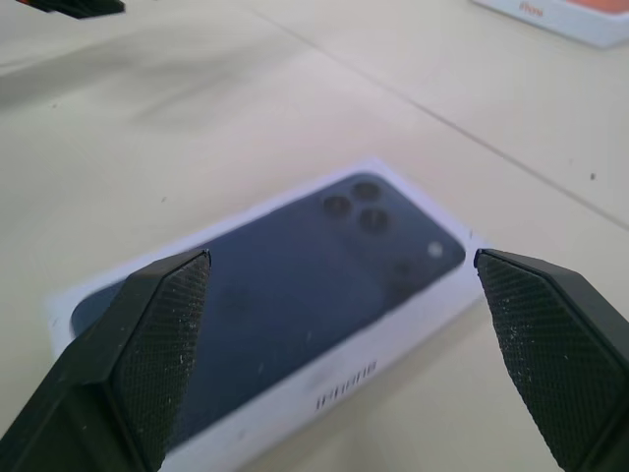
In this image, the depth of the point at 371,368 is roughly 0.155 meters.
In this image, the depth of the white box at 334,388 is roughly 0.149 meters.
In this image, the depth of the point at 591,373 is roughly 0.062 meters.
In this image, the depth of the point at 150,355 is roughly 0.065 meters.
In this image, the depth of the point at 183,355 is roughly 0.081 meters.
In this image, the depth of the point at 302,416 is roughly 0.142 meters.
